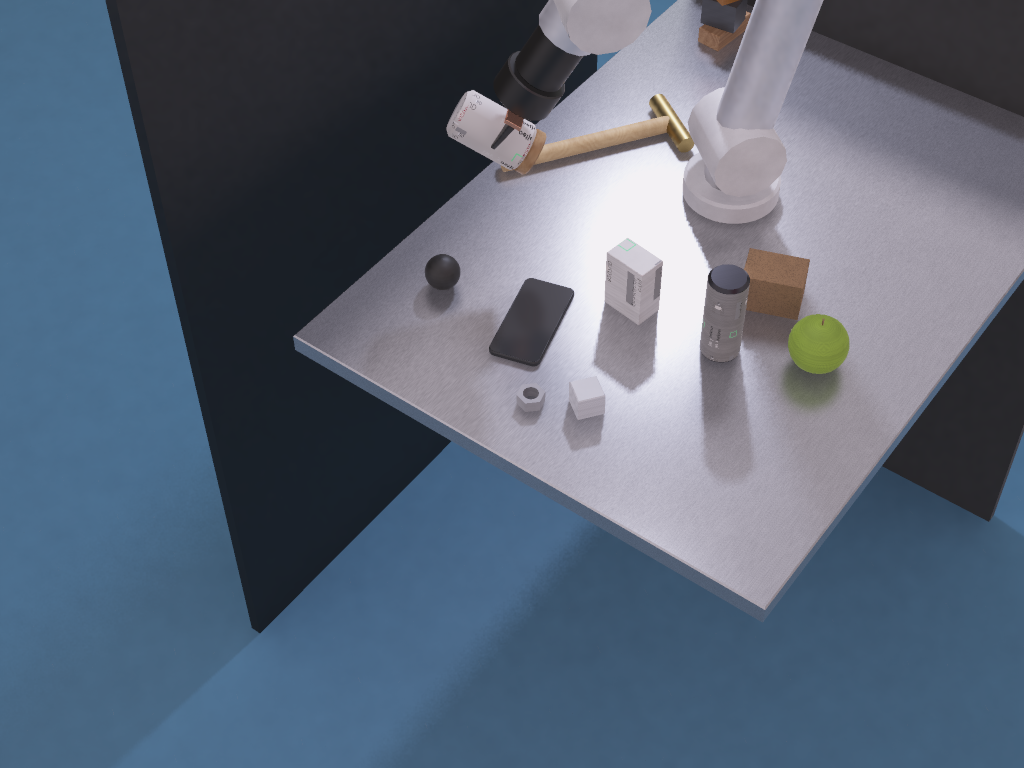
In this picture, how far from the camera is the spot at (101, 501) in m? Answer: 3.08
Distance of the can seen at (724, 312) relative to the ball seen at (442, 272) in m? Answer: 0.39
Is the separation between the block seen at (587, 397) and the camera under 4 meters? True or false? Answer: True.
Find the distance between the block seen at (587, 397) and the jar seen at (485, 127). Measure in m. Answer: 0.38
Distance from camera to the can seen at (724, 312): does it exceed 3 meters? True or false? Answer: False.
